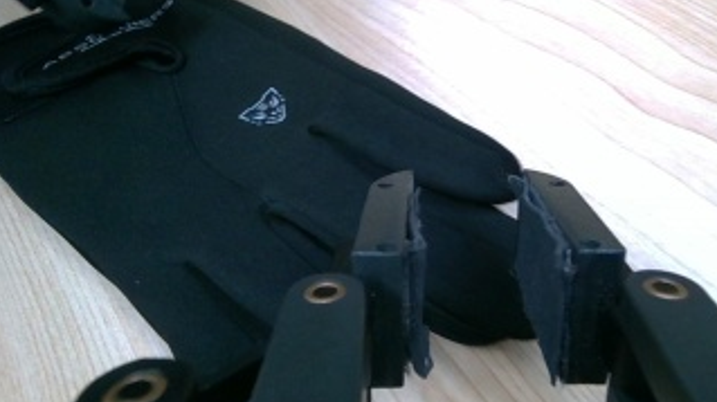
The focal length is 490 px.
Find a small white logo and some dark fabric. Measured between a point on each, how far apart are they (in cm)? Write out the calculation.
Small white logo: pixel (266, 113), depth: about 17.3 cm
Dark fabric: pixel (194, 138), depth: about 17.2 cm
Difference in the image plane: about 2.7 cm
Depth difference = 17.3 - 17.2 = 0.1 cm
Straight-line distance = sqrt(difference in the image plane^2 + depth difference^2) = sqrt(2.7^2 + 0.1^2) = 2.7 cm
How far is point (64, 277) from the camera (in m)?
0.165
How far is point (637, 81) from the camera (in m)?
0.167
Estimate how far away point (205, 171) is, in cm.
16.7
